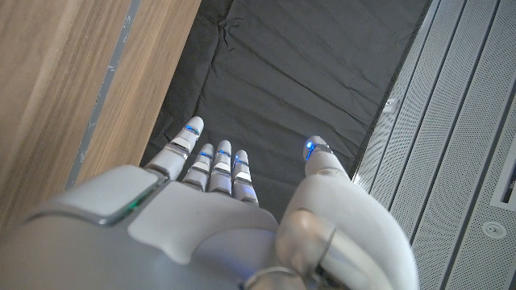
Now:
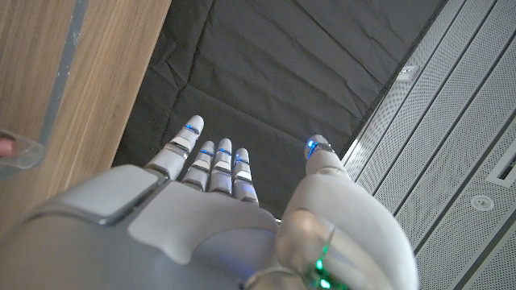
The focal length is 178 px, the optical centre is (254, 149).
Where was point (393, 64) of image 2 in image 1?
[374, 106]
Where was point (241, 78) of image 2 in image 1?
[235, 138]
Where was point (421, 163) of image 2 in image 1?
[422, 190]
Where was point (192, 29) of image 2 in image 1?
[187, 104]
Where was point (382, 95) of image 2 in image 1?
[369, 134]
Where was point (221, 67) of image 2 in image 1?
[215, 131]
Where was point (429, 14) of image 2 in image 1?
[396, 63]
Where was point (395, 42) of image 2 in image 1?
[371, 88]
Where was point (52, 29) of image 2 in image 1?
[63, 160]
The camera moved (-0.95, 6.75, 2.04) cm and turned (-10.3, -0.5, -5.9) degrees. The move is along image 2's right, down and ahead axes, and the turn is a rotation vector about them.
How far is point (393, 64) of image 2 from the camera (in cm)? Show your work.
Same point in image 1: (374, 106)
Lens distortion: small, but non-square pixels can throw off triangulation
Depth by eye ~ 76.7 cm
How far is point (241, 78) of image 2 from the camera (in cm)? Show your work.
Same point in image 1: (235, 138)
Lens distortion: small, but non-square pixels can throw off triangulation
Depth by eye ~ 61.5 cm
